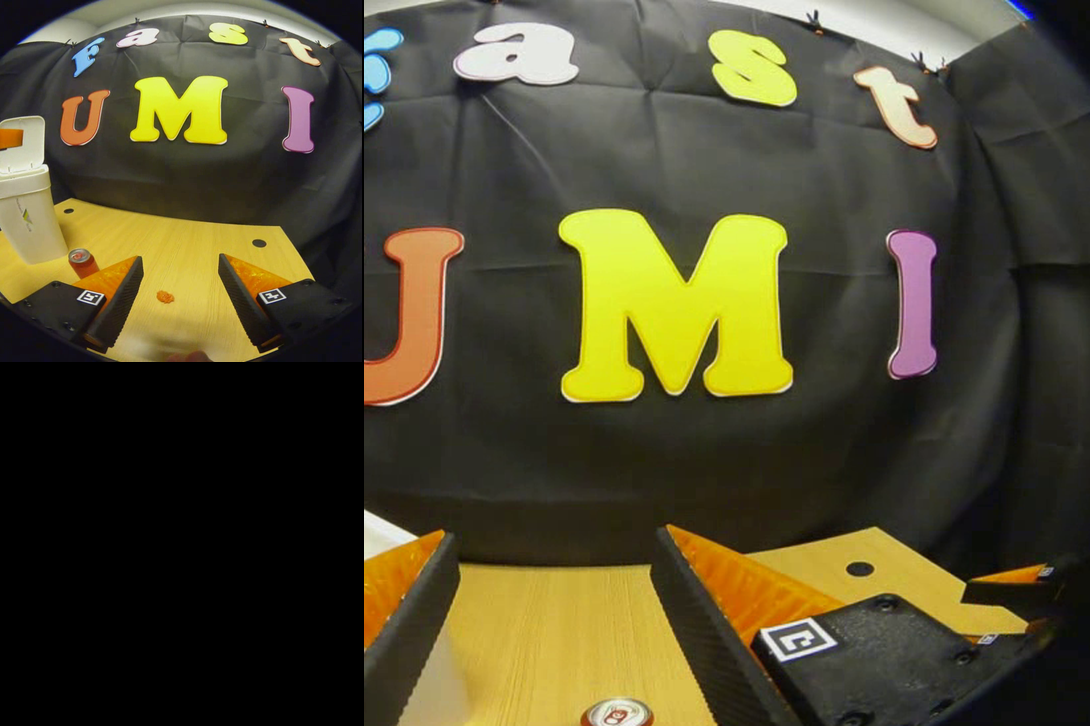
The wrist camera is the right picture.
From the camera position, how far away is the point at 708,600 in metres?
0.097

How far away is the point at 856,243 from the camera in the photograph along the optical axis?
0.678m

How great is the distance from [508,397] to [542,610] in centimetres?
35.3

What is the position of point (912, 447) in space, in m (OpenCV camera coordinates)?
(0.374, 0.176, 0.758)

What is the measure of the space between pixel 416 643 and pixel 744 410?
0.549 meters

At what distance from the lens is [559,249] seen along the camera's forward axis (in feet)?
1.689

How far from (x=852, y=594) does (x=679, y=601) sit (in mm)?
586

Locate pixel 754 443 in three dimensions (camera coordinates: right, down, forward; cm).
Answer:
(4.6, 13.3, 62.0)

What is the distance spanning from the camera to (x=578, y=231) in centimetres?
51.9

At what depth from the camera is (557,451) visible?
1.714ft

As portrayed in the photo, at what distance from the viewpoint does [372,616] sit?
0.185 ft

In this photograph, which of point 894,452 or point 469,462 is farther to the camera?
point 894,452

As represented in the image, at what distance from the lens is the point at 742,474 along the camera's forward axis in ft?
2.057

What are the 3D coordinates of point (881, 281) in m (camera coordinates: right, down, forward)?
(0.271, -0.149, 0.679)

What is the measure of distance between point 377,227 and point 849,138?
83.2 centimetres

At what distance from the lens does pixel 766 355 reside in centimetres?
61.3

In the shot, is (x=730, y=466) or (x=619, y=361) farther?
(x=730, y=466)

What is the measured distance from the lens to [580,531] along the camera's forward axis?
56.0 cm

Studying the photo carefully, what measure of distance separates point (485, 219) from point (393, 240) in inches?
5.55

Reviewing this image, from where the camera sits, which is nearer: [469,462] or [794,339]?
[469,462]

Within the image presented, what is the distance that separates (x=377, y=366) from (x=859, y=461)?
0.781 metres
